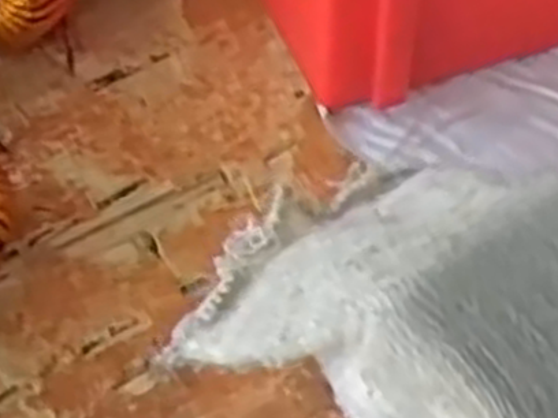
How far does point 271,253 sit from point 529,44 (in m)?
0.205

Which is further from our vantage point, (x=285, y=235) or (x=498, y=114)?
(x=498, y=114)

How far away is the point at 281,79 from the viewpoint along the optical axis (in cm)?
46.5

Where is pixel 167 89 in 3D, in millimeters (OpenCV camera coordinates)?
(-47, -50, 463)

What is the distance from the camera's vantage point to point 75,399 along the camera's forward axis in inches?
14.42

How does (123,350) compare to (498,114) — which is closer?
(123,350)

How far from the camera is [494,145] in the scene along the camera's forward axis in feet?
1.424

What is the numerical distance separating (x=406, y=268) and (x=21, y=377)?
0.553ft

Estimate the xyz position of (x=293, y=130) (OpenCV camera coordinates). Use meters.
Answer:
(0.006, -0.032, 0.446)

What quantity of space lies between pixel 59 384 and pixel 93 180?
0.095m

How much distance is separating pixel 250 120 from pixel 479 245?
203mm

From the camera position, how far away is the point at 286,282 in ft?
0.979

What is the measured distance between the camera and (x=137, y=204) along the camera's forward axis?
42.4cm

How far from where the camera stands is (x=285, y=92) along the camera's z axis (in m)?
0.460

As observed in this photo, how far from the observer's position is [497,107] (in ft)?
1.476

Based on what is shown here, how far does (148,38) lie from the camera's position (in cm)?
48.4

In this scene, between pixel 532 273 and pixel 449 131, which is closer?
pixel 532 273

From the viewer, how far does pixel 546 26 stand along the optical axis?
468 millimetres

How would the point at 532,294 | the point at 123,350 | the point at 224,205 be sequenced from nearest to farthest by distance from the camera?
the point at 532,294
the point at 123,350
the point at 224,205

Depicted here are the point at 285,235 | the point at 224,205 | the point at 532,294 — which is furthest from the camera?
the point at 224,205

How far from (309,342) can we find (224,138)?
181 mm

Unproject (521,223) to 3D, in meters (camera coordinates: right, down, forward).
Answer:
(0.059, 0.004, 0.265)

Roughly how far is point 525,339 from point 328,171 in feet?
0.639
